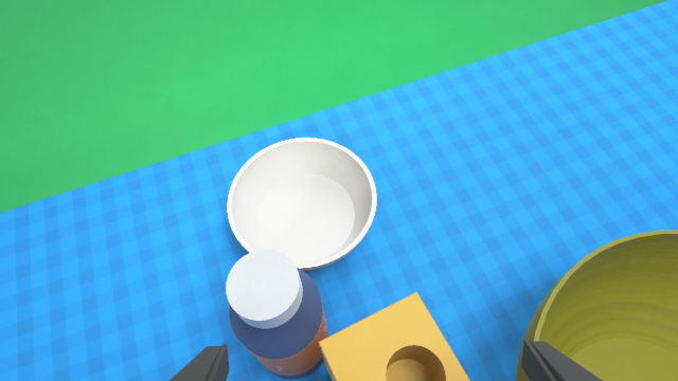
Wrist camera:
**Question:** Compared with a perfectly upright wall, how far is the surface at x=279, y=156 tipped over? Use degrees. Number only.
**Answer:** 19

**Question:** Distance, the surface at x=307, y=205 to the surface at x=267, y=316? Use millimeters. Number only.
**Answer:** 150

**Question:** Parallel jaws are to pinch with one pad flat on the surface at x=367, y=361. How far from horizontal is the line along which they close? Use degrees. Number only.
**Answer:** 90

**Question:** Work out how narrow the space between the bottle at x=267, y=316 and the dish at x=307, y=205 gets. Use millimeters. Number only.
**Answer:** 15

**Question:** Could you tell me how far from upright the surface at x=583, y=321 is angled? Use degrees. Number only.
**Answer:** 42

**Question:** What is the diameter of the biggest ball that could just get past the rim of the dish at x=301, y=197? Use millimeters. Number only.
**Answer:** 92

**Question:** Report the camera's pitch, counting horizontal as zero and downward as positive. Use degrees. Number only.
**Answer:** 59

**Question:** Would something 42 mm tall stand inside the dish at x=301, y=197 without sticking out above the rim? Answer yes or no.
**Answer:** no

